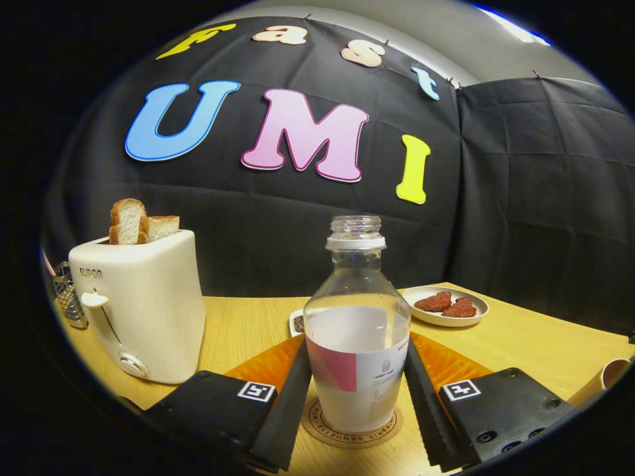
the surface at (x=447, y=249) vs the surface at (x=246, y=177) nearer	the surface at (x=246, y=177)
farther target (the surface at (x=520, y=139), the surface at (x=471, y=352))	the surface at (x=520, y=139)
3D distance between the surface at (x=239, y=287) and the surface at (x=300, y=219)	9.6 inches
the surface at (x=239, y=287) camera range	19.3 inches
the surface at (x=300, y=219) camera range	21.4 inches
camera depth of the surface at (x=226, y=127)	17.1 inches
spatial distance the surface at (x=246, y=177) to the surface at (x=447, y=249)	35.0 inches
